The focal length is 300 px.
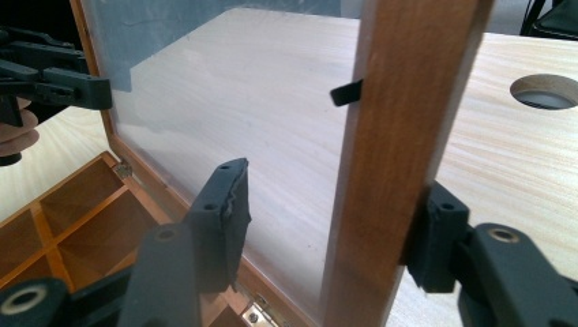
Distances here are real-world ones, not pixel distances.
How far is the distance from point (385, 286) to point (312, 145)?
0.135 ft

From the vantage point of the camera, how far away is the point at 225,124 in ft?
0.377

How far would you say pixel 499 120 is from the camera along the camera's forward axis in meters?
0.241

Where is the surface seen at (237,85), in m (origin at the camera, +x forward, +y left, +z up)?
(0.098, 0.017, 0.026)

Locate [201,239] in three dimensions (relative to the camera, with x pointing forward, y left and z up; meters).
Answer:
(0.069, 0.020, -0.018)

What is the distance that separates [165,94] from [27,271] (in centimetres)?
14.8

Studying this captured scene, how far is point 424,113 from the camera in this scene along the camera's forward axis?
0.056 meters

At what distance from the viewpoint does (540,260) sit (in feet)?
0.187

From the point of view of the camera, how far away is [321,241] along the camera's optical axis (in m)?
0.090

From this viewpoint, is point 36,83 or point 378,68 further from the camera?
point 36,83

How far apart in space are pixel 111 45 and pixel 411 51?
0.210 meters

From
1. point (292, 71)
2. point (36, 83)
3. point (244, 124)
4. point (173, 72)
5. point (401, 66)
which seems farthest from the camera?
point (36, 83)

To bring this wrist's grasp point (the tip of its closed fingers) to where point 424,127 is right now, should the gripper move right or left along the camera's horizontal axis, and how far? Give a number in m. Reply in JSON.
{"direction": "right", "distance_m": 0.017}

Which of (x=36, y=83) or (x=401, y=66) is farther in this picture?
(x=36, y=83)

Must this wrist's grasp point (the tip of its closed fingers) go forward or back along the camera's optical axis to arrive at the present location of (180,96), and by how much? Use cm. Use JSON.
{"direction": "forward", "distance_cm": 3.9}

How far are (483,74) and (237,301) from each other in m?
0.297

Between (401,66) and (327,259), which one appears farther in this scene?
(327,259)

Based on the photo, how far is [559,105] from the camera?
236 mm

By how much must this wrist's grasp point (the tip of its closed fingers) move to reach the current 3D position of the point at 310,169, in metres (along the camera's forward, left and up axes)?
(-0.029, 0.003, 0.005)

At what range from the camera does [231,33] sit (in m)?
0.092

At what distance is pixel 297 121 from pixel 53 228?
0.231m

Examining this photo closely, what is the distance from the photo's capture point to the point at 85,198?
0.251 meters

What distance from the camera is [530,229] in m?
0.179

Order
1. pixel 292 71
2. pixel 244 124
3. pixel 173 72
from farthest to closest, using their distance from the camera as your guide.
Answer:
pixel 173 72 > pixel 244 124 > pixel 292 71

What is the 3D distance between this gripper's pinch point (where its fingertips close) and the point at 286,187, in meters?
0.021

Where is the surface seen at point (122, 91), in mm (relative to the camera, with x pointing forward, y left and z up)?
(211, 119, 51)

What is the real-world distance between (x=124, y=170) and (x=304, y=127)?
0.674 ft
